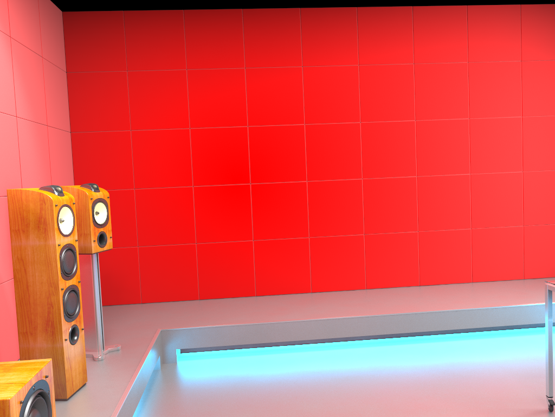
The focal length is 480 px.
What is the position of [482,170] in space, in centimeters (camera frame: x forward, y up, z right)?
(438, 34, 187)

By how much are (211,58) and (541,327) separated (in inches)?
138

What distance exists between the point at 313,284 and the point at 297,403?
164cm

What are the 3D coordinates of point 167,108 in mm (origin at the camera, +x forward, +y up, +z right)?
(4120, 852, -945)

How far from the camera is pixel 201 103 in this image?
4.14m

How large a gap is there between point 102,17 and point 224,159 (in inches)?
61.5

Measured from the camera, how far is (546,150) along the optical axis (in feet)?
14.5

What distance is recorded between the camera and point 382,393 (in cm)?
283

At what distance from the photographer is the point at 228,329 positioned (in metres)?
3.47

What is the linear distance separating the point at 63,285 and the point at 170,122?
2.11 metres

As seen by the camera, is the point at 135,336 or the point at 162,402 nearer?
the point at 162,402

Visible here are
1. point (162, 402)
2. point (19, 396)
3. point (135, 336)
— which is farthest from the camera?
point (135, 336)

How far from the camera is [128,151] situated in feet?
13.5

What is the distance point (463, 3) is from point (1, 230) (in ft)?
13.4

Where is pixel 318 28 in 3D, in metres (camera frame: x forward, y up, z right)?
(4.19, 1.57, 0.36)

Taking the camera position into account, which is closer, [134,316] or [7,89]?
[7,89]

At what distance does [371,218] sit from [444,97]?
1.26m

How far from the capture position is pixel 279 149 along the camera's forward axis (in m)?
4.22

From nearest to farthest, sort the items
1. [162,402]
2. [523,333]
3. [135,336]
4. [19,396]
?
[19,396] < [162,402] < [135,336] < [523,333]

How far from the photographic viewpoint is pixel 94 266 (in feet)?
9.60

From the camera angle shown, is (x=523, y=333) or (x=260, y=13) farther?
(x=260, y=13)

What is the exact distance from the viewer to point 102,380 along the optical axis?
257 centimetres

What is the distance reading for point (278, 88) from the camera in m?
4.19
